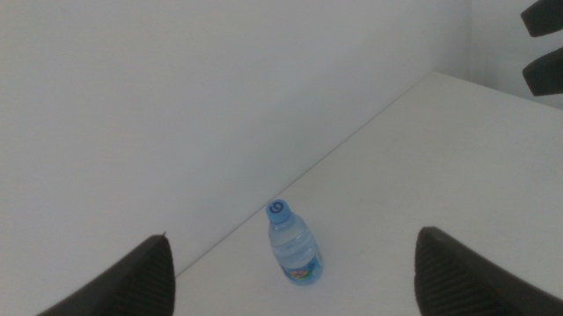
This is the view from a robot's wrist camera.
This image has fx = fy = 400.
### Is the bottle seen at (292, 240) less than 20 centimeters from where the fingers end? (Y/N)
N

